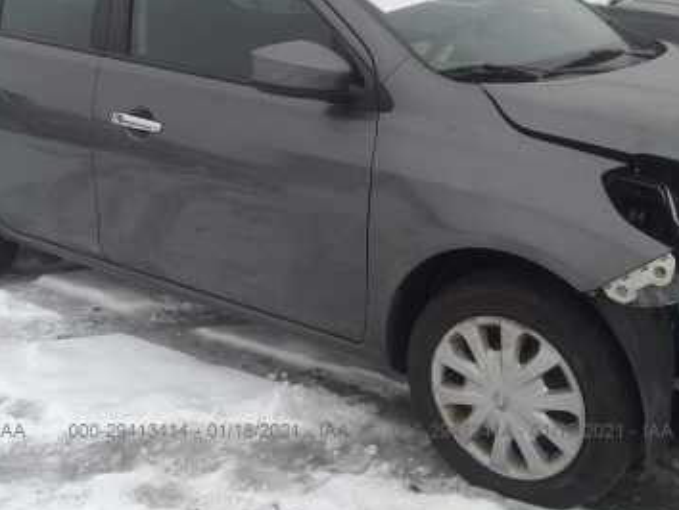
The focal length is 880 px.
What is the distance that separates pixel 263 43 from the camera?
2.98 m

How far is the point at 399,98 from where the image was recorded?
2.67m

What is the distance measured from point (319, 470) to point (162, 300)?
154 centimetres

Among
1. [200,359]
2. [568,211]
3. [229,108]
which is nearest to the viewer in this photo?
[568,211]

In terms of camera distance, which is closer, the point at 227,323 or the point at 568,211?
the point at 568,211

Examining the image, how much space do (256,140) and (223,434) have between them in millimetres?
1007

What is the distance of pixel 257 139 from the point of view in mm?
2926

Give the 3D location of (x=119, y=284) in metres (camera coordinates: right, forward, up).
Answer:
(-1.06, 4.31, -0.14)

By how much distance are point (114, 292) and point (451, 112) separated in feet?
7.29

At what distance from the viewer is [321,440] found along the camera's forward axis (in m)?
3.03

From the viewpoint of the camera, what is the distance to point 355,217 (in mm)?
2741

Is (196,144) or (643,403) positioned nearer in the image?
(643,403)

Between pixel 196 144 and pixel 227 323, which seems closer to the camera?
pixel 196 144

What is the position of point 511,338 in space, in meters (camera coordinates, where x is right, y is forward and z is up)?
(0.50, 2.53, -0.24)

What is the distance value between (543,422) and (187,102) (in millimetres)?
1629

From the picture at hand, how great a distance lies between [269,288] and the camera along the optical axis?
10.0ft

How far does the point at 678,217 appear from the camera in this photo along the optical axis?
8.12 feet

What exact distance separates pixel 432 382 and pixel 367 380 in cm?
70

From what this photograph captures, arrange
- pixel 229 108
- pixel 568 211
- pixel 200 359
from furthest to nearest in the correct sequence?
pixel 200 359 → pixel 229 108 → pixel 568 211

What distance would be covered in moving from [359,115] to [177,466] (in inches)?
49.8

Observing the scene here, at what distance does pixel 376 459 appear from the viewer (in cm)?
292

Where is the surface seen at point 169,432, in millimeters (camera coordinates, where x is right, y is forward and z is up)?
(-578, 3080, -603)

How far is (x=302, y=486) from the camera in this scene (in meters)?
2.78
